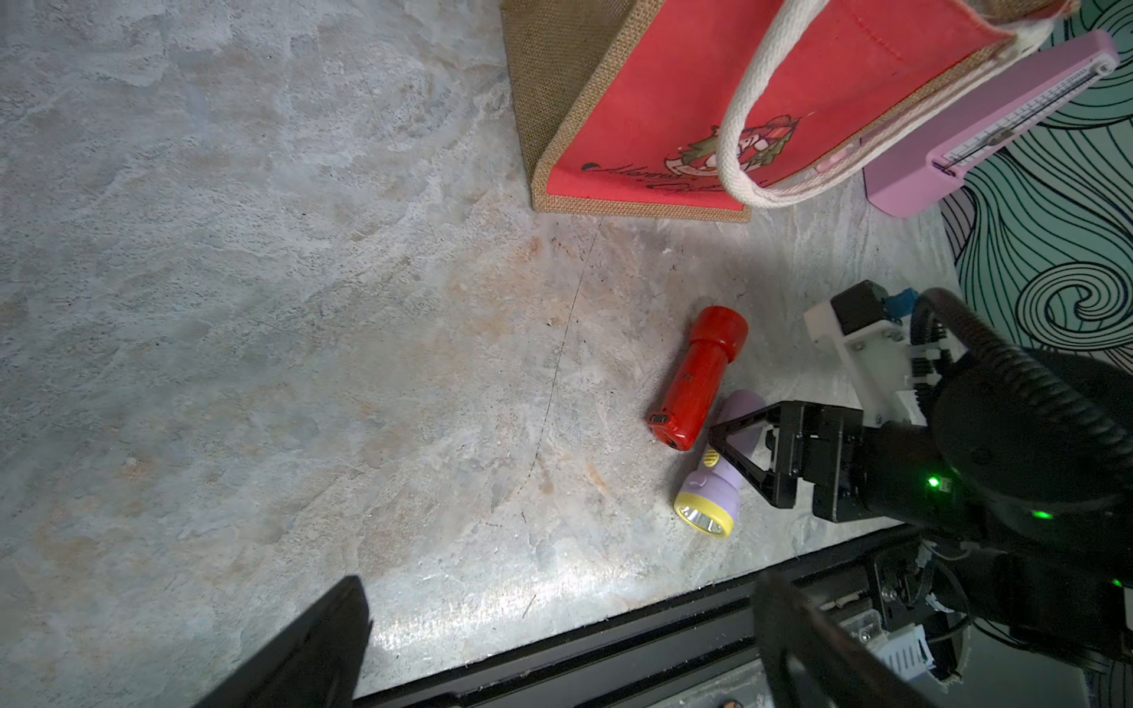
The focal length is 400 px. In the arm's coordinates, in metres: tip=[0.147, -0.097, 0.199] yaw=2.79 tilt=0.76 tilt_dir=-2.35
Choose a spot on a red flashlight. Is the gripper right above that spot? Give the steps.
Red flashlight: pixel (717, 337)
Where the gripper would land: (454, 497)
Gap right in the picture ≈ 0.205 m
Gap up in the picture ≈ 0.116 m
Picture right, in the arm's axes = (cos(yaw), sin(yaw)) = (cos(2.79), sin(2.79)) = (-0.939, 0.344)
Picture up, in the arm's axes = (-sin(yaw), cos(yaw)) = (-0.344, -0.939)
Move = gap right · picture right + gap up · picture up = 0.205 · (-0.939, 0.344) + 0.116 · (-0.344, -0.939) = (-0.232, -0.038) m
New position = tip + move = (0.147, -0.097) + (-0.232, -0.038) = (-0.085, -0.135) m
Distance to move = √((-0.232)² + (-0.038)²) = 0.235 m
Lined up (within 0.02 m)? 0.235 ≥ 0.02, so no
